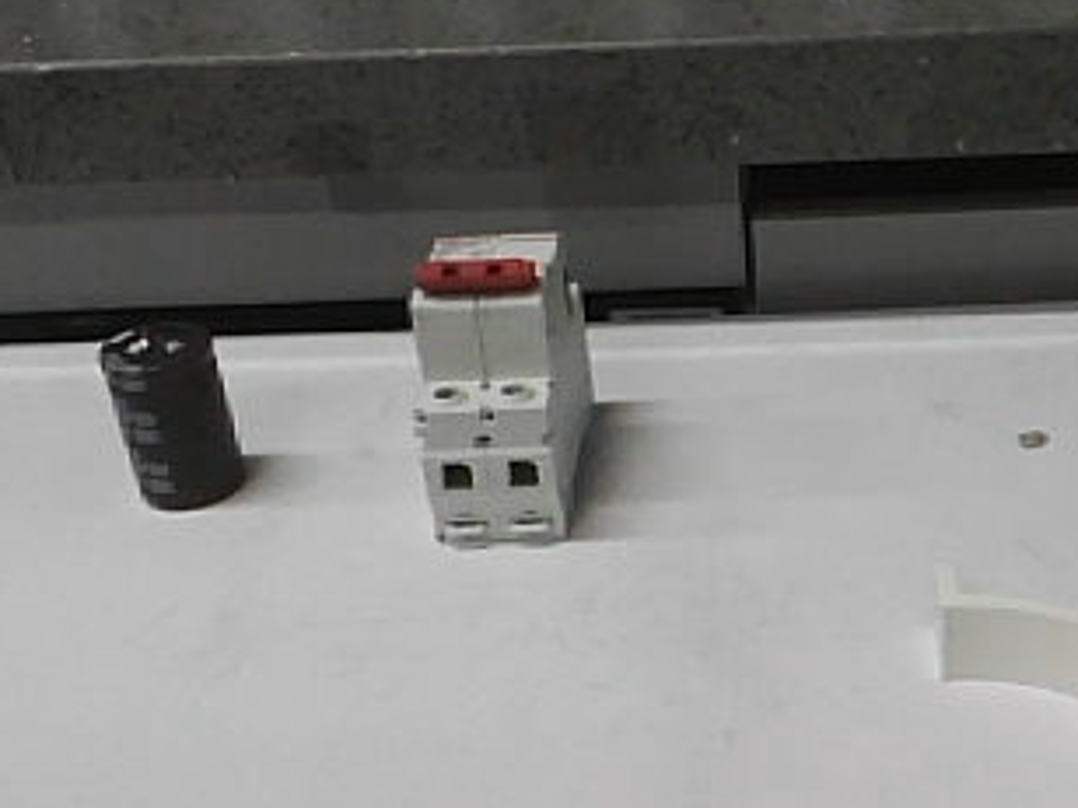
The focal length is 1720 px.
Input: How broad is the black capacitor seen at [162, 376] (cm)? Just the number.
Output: 2.8
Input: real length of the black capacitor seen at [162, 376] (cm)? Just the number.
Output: 5.2
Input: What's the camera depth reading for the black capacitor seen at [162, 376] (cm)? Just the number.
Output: 46.7
